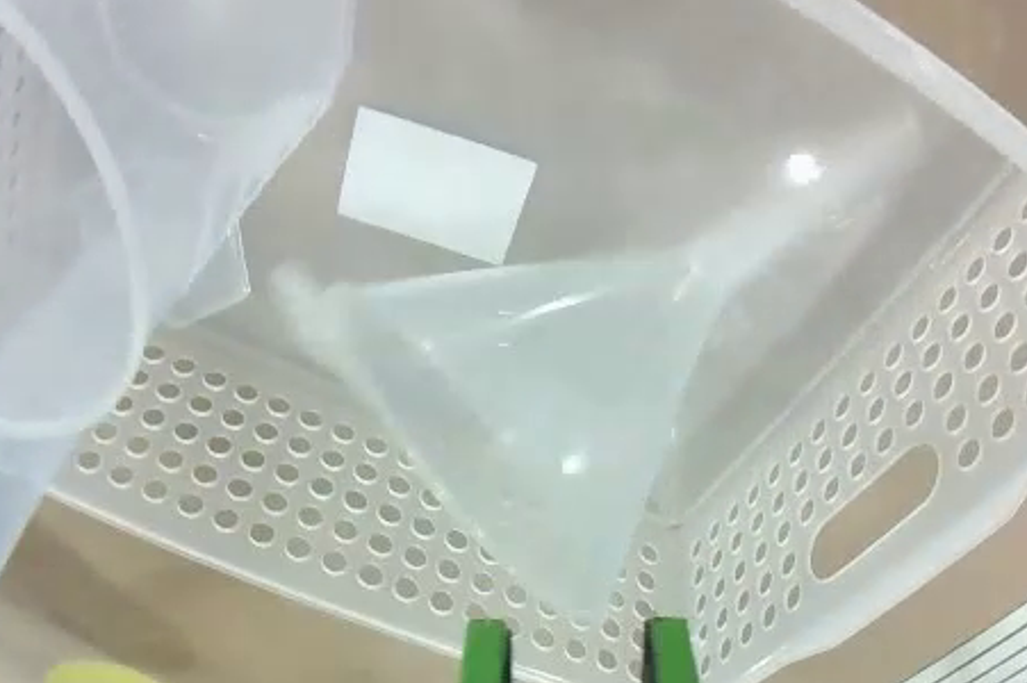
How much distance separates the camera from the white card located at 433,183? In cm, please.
22.2 cm.

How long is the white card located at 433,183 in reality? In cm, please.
5.2 cm.

